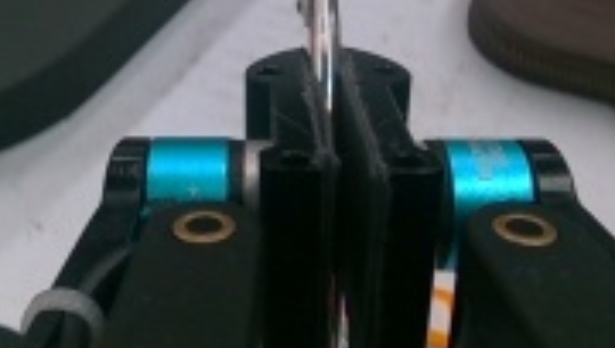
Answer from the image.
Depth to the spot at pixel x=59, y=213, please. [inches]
about 10.0 inches
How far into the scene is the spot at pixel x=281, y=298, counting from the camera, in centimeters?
about 8.9 centimeters
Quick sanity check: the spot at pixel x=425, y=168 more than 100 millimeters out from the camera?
no
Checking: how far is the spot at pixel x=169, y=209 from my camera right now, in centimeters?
about 7.7 centimeters
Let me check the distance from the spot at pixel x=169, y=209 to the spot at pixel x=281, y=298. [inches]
about 0.8 inches
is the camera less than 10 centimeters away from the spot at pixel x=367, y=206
yes
